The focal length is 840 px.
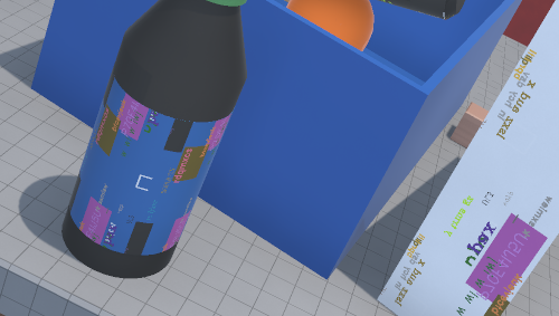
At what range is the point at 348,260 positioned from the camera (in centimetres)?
46.3

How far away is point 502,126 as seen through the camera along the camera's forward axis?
378mm

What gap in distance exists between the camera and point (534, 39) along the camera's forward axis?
1.175ft

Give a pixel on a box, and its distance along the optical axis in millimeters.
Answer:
(552,133), 366 millimeters

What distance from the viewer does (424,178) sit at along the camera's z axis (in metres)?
0.569

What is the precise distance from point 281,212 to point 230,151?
41 mm

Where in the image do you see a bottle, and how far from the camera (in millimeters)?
[162,117], 341 millimeters

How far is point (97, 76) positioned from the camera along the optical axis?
45.9cm

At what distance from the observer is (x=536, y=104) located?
366 mm

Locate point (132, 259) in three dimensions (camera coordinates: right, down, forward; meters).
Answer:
(-0.066, 0.046, 0.384)

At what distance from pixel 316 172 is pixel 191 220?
72 millimetres

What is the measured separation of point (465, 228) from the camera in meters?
0.403

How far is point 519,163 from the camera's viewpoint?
37.9 cm

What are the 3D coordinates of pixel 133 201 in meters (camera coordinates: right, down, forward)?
(-0.063, 0.019, 0.365)
